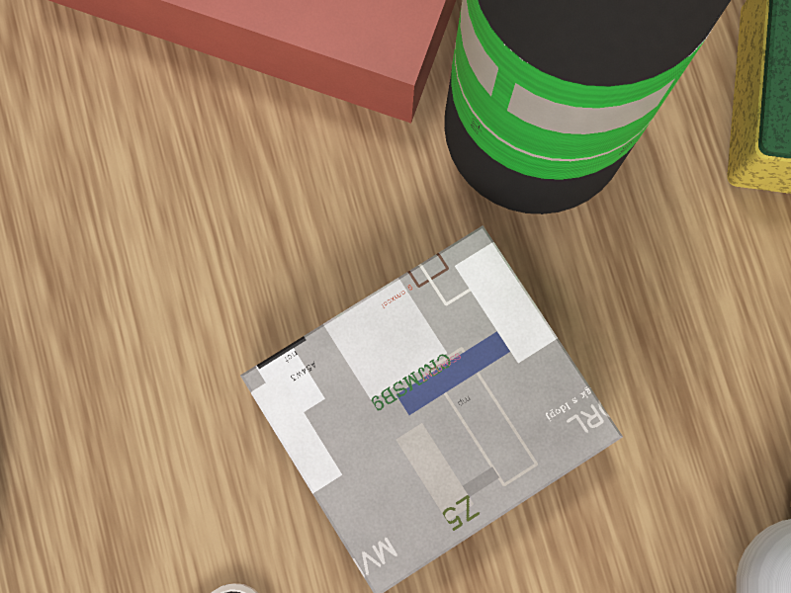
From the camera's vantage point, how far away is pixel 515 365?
35.4 centimetres

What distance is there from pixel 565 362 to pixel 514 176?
0.056 metres

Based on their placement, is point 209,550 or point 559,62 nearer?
point 559,62

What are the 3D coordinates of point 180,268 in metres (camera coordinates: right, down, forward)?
(-0.068, -0.009, 0.387)

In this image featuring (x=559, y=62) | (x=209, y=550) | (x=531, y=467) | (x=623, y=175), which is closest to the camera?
(x=559, y=62)

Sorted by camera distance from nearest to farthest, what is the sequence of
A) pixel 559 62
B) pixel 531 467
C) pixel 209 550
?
pixel 559 62
pixel 531 467
pixel 209 550

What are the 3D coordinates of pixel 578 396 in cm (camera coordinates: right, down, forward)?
(5.3, 2.9, 35.2)

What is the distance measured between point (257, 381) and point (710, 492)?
0.468 feet

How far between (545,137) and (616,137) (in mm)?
19

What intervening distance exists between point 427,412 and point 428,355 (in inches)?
0.65

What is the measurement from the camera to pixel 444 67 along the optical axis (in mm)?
401

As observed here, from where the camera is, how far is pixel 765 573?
34.1cm

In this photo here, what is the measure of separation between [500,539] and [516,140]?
123 mm

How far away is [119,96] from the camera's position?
39.7 centimetres

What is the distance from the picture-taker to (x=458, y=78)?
338 millimetres

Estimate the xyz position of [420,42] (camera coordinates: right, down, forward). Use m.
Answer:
(0.008, -0.076, 0.366)

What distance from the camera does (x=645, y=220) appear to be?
15.43 inches

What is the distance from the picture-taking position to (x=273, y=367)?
35.3cm

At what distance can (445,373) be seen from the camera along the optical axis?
35.3 cm

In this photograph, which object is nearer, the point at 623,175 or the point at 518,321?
the point at 518,321

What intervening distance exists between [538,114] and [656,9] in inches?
2.40

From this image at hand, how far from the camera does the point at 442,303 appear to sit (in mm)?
357
